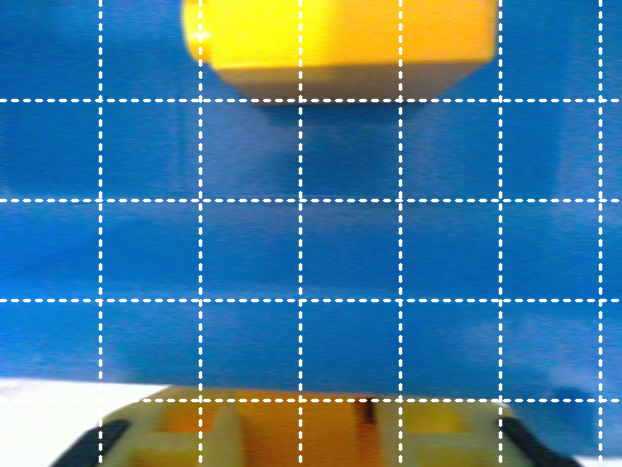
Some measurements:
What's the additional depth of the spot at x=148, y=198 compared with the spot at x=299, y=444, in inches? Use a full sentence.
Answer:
The range offset of the spot at x=148, y=198 beyond the spot at x=299, y=444 is 0.9 inches.
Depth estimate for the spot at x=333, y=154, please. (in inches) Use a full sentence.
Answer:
The picture puts the spot at x=333, y=154 at a depth of 3.3 inches.
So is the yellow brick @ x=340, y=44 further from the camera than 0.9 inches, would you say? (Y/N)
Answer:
Y
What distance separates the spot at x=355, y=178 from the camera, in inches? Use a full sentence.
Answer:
The camera sees the spot at x=355, y=178 at a depth of 3.3 inches.
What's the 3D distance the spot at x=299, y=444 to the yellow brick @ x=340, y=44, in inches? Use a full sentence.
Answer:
The estimated distance from the yellow brick @ x=340, y=44 to the spot at x=299, y=444 is 2.4 inches.
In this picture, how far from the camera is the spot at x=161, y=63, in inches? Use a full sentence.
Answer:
Measured from the camera, the spot at x=161, y=63 is 3.3 inches away.
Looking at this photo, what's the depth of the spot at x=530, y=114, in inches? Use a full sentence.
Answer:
Measured from the camera, the spot at x=530, y=114 is 3.1 inches away.
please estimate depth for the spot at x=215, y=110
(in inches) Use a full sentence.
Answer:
The camera depth at the spot at x=215, y=110 is 3.3 inches.
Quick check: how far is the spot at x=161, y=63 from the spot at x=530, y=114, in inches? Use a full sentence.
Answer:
Between the spot at x=161, y=63 and the spot at x=530, y=114, the distance is 3.1 inches.
